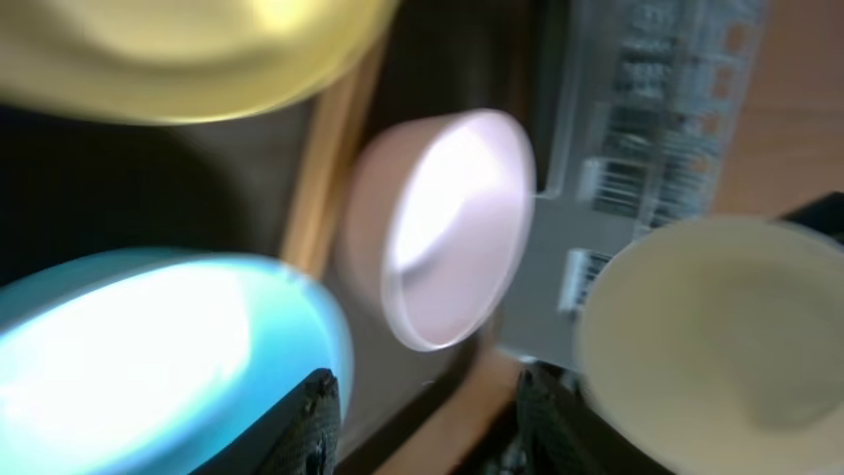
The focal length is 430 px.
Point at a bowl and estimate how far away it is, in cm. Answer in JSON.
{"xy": [435, 223], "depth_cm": 26.3}
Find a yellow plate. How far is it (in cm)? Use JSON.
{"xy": [139, 61], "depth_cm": 12.2}
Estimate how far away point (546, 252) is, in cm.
34.3
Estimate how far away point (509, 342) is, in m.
0.39
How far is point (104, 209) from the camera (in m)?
0.13
